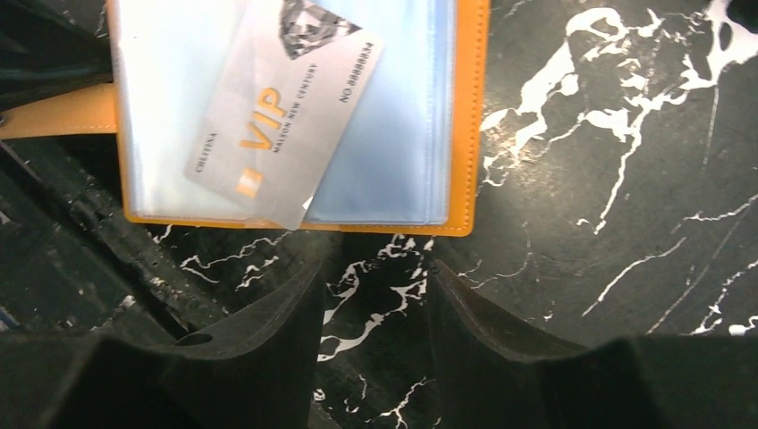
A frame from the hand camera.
Prompt: Suppose the card holder @ [90, 100] and a cup placed at the exact middle of the image trade positions. Which way does the cup travel, left or right?
A) left B) right
Response: A

Prompt: Suppose the image is cut in two down the middle and only the left piece is saved. Is the part of the card holder @ [90, 100] in the saved piece?
A) yes B) no
Response: A

